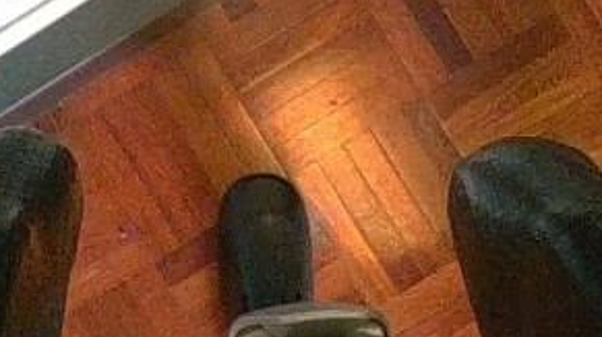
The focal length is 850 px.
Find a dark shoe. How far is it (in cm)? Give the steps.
Pixel: (261, 218)
Edge pixels: (222, 247), (309, 242)
Apparent span = sqrt((309 - 222)^2 + (247 - 242)^2) = 87 px
Actual span: about 6.5 cm
Depth = focal length * actual span / apparent span = 850 * 6.5 / 87 = 63.5 cm
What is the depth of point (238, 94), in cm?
65.6
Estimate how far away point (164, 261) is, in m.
0.657
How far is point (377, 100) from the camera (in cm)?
65.6
